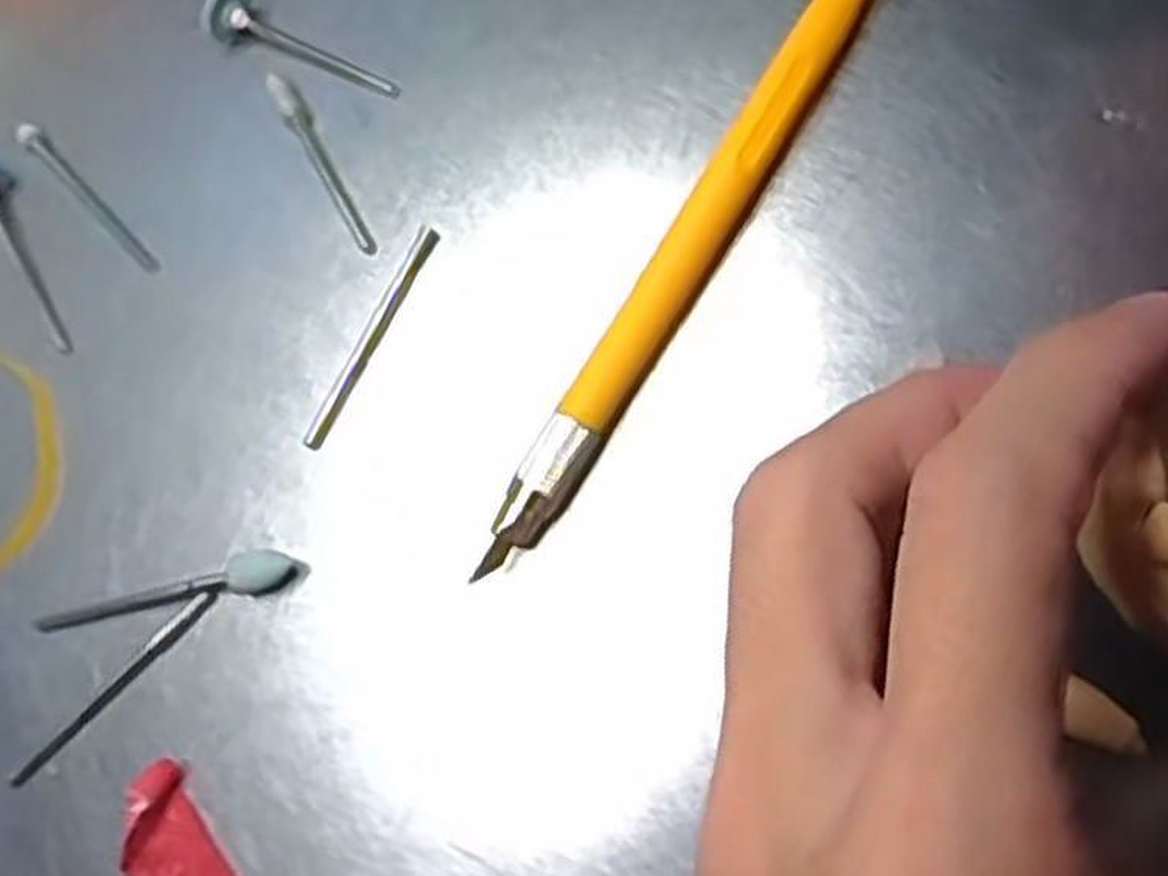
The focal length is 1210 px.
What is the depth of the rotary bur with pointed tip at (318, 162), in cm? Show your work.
Opposite edges: (272, 70), (373, 256)
Physical size: about 4.0 cm
Apparent size = sqrt((373 - 272)^2 + (256 - 70)^2) = 212 px
Distance from the camera = focal length * physical size / apparent size = 1210 * 4.0 / 212 = 22.8 cm
